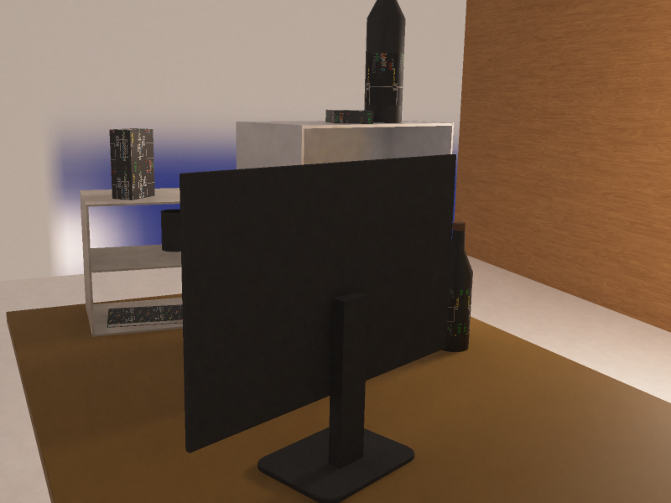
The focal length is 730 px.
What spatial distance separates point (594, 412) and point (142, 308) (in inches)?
45.88

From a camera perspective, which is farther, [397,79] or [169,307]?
[169,307]

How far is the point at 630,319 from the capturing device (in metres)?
4.964

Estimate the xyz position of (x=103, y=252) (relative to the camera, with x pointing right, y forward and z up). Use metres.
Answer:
(-0.612, 1.914, -0.003)

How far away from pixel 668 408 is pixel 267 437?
0.777 m

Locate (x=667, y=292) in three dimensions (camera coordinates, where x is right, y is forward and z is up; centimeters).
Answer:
(215.5, 471.5, -27.0)

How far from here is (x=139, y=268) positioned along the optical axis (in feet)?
5.763

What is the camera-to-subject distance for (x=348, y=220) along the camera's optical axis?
1.092 m

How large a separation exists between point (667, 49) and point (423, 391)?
4002mm

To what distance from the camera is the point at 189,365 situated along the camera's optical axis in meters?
0.910

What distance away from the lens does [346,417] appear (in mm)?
1120

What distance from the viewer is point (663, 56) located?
15.194ft

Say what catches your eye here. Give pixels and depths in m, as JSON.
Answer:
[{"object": "box", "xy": [349, 116], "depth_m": 1.550}, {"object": "mug", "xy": [170, 230], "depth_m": 1.931}]

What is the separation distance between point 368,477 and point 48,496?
6.417 ft

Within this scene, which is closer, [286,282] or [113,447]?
[286,282]

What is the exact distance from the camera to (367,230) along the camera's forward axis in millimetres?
1129

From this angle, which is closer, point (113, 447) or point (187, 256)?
point (187, 256)

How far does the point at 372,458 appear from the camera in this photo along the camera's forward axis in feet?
3.820
